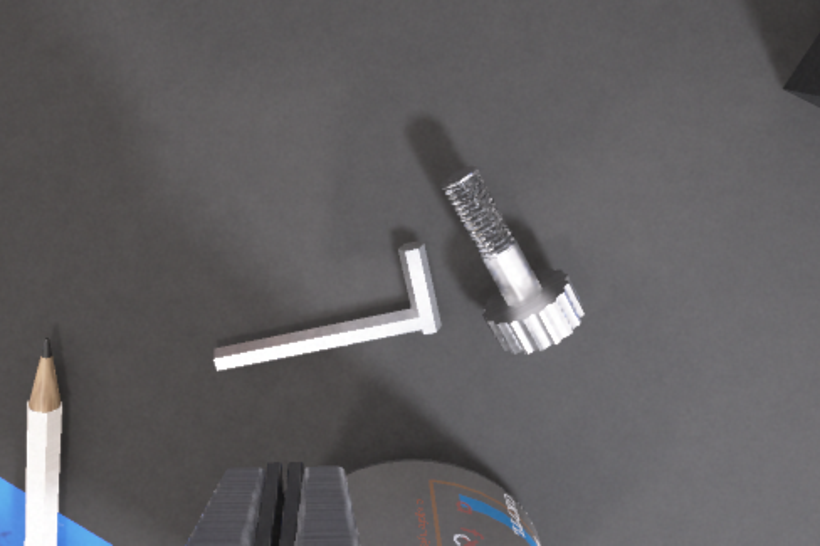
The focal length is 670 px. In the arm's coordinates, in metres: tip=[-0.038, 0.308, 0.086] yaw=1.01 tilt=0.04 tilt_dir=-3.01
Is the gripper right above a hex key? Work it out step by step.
Hex key: pixel (350, 330)
Going straight down, the gripper lands at: (313, 339)
Error right in the image ≈ 0.008 m
Error up in the image ≈ 0.002 m
Image right, in the arm's axes = (cos(yaw), sin(yaw)) = (cos(1.01), sin(1.01)) = (0.532, 0.847)
Image up, in the arm's axes = (-sin(yaw), cos(yaw)) = (-0.847, 0.532)
Move = error right · image right + error up · image up = 0.008 · (0.532, 0.847) + 0.002 · (-0.847, 0.532) = (0.003, 0.008) m
Target = tip + move = (-0.038, 0.308) + (0.003, 0.008) = (-0.035, 0.316) m
Length of the move = √(0.003² + 0.008²) = 0.009 m
Lined up (within 0.02 m)? 0.009 < 0.02, so yes
